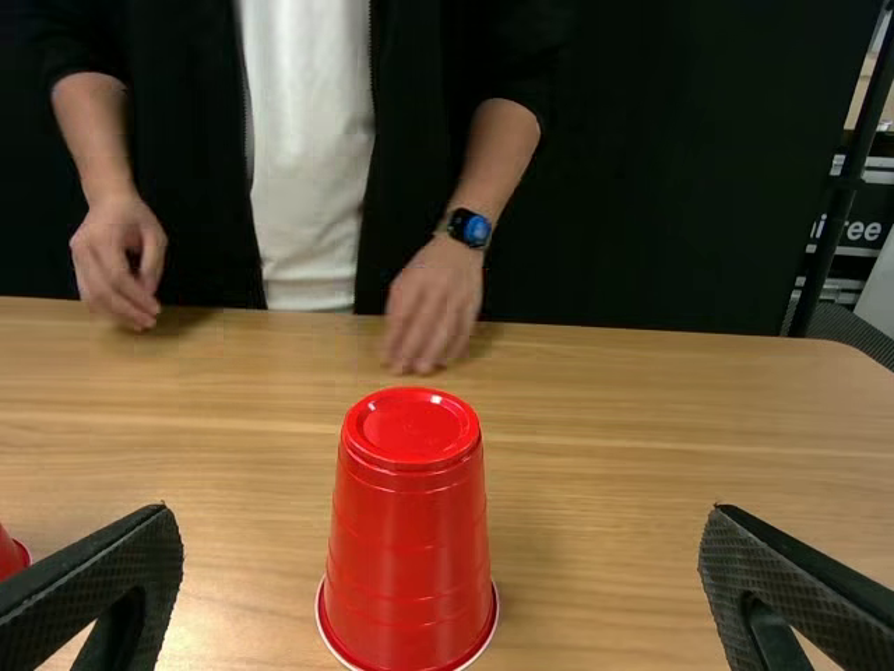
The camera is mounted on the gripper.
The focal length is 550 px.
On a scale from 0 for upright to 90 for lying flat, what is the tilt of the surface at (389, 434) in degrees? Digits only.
87
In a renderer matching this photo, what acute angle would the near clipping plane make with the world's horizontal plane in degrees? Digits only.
65
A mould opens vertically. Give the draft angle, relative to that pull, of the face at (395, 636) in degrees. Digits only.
9
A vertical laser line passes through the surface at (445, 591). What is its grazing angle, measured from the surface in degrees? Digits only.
11
